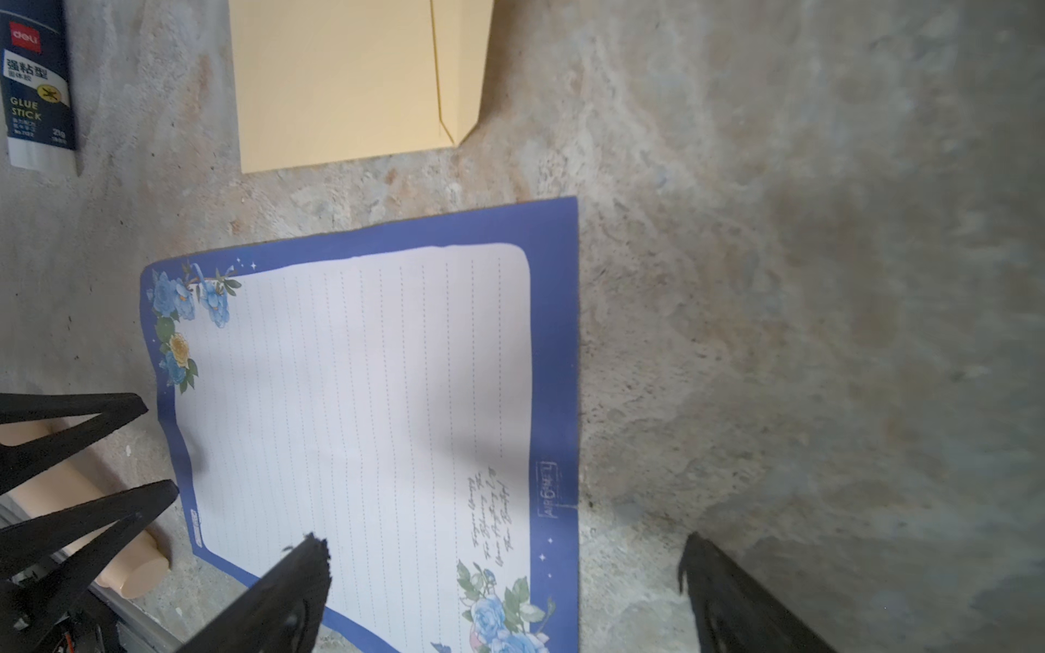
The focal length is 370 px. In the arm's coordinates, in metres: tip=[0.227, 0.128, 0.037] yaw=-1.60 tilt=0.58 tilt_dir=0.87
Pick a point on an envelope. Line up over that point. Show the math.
Envelope: at (357, 75)
Where the gripper would land: (537, 509)
Offset right in the image ~ -0.064 m
Offset up in the image ~ 0.135 m
Image right, in the arm's axes = (cos(yaw), sin(yaw)) = (cos(-1.60), sin(-1.60)) = (-0.029, -1.000)
Image up, in the arm's axes = (-sin(yaw), cos(yaw)) = (1.000, -0.029)
Move = offset right * image right + offset up * image up = -0.064 * (-0.029, -1.000) + 0.135 * (1.000, -0.029) = (0.137, 0.060) m
New position = tip + move = (0.227, 0.128) + (0.137, 0.060) = (0.364, 0.188) m
Length of the move = sqrt(0.137**2 + 0.060**2) = 0.150 m
Lined up to begin with (within 0.02 m)? 0.150 >= 0.02, so no
